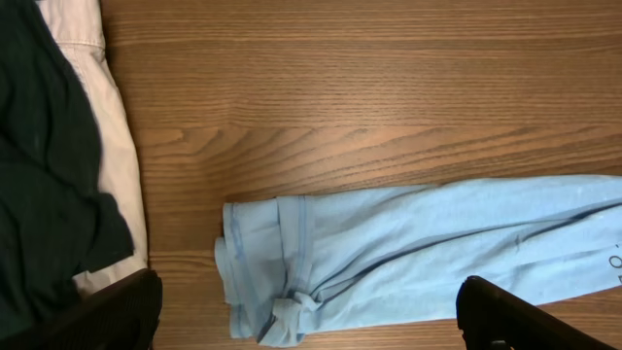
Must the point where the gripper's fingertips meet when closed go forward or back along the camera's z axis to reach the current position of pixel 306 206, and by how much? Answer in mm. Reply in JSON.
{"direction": "forward", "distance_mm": 231}

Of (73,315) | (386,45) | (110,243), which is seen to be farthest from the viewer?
(386,45)

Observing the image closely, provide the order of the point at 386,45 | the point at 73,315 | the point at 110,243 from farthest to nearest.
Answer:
the point at 386,45 → the point at 110,243 → the point at 73,315

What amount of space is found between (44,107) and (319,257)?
0.921ft

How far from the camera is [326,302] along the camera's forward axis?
12.96 inches

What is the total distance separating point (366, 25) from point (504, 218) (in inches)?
9.95

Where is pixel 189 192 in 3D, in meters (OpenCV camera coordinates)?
(-0.124, 0.016, 0.318)

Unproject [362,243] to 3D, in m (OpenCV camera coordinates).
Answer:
(0.053, 0.071, 0.331)

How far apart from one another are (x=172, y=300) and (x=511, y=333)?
1.062 feet

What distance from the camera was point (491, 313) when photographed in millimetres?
79

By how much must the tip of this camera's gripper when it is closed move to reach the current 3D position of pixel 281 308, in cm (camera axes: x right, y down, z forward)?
(-3.1, 10.3, 23.0)

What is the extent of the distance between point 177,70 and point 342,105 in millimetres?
170

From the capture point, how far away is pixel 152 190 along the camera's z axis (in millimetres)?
315

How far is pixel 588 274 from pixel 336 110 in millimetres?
329

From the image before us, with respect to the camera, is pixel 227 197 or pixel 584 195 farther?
pixel 584 195

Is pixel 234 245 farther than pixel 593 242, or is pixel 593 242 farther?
pixel 593 242

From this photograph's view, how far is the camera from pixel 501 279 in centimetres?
34.1

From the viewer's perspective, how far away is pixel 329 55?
325mm

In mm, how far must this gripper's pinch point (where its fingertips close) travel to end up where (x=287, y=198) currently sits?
230

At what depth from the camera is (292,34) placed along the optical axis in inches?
12.66

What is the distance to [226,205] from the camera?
318mm

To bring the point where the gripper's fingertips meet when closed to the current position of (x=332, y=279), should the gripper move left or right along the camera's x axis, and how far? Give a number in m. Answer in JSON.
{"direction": "right", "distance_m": 0.023}

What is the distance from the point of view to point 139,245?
301 mm

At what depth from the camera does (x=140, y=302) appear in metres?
0.084

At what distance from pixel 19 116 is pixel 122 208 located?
0.109 metres

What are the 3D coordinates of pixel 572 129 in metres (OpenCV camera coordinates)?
(0.286, -0.051, 0.343)
